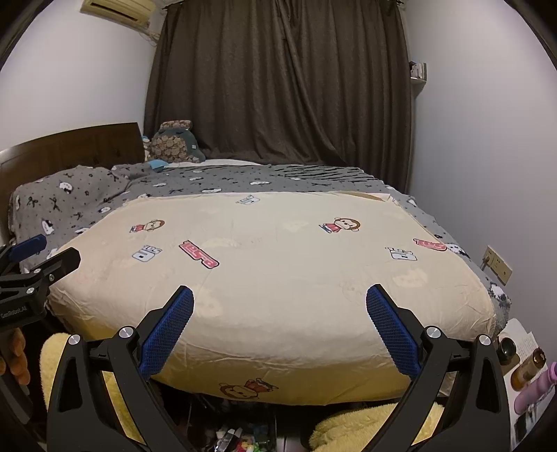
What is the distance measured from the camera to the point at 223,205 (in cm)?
73.0

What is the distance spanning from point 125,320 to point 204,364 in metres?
0.17

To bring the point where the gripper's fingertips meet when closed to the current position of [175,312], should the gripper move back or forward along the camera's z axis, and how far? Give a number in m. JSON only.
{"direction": "back", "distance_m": 0.042}

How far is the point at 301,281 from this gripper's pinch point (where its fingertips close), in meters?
0.25

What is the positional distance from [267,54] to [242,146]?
892 millimetres

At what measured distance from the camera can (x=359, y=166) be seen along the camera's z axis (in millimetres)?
1762

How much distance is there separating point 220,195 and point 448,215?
1624 millimetres

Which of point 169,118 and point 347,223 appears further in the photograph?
point 169,118

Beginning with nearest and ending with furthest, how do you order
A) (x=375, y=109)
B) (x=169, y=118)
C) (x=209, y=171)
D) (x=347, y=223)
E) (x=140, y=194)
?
(x=347, y=223) → (x=140, y=194) → (x=209, y=171) → (x=375, y=109) → (x=169, y=118)

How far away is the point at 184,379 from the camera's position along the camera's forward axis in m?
0.31

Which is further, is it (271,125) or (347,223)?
(271,125)

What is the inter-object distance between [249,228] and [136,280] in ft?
1.04

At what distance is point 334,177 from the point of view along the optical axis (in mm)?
1174

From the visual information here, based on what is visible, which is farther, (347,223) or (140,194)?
(140,194)

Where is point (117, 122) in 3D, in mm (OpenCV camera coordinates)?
(-1388, -920, 1288)

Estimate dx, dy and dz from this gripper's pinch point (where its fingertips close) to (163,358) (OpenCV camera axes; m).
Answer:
(-0.050, 0.019, -0.059)

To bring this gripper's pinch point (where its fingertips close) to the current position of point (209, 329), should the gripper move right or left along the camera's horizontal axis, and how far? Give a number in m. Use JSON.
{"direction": "left", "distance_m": 0.104}

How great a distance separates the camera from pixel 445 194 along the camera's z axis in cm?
129.6

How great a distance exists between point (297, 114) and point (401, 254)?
1.54 meters

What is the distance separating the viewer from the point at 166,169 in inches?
57.57

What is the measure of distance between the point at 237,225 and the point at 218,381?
40.2cm

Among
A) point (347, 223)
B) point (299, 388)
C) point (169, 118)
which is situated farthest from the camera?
point (169, 118)

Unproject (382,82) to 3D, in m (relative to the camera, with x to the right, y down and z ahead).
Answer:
(0.918, -1.292, 1.397)

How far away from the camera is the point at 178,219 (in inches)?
25.29

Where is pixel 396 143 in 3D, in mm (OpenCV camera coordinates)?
(1087, -781, 1634)

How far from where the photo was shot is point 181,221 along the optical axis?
622mm

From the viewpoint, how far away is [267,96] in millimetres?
1556
